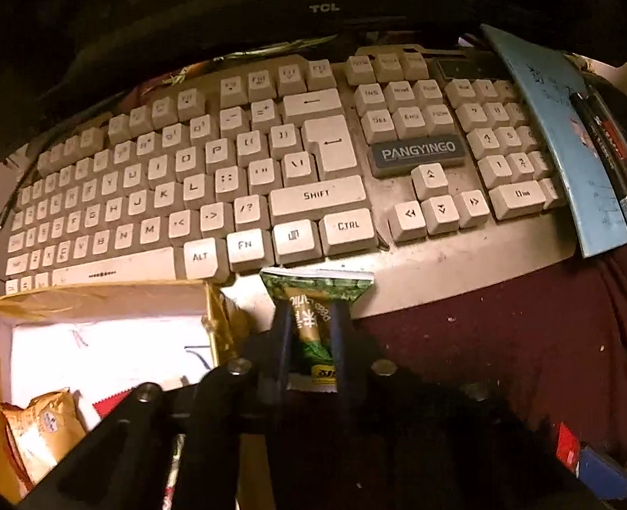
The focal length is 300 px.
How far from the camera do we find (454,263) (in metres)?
0.15

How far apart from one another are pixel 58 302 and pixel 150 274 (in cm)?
6.9

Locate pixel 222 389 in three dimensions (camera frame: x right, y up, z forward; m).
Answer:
(-0.024, -0.036, 0.072)

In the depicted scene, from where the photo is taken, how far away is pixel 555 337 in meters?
0.13

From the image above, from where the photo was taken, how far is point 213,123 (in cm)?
15.5

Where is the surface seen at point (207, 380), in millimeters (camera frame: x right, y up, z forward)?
(-29, -35, 76)

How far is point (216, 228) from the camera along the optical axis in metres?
0.14

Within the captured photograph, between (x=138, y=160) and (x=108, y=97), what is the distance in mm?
83

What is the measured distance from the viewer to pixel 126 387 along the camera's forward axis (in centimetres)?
13.5

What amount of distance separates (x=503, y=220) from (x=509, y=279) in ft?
0.11

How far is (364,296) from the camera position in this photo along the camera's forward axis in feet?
0.49

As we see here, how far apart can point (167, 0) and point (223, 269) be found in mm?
161

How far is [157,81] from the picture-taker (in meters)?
0.17

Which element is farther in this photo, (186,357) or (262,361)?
(186,357)

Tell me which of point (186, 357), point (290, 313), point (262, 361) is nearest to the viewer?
point (262, 361)

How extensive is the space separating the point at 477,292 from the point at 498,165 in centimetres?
7.1

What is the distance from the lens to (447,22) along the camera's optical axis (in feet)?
0.49

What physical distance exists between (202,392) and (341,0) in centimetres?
20.8

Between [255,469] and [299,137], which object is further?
[299,137]

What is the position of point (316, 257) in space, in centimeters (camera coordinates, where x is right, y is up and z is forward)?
(0.1, -0.1, 14.3)

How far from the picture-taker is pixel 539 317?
0.13 metres

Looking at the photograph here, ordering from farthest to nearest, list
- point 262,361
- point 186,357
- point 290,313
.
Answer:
point 186,357
point 290,313
point 262,361
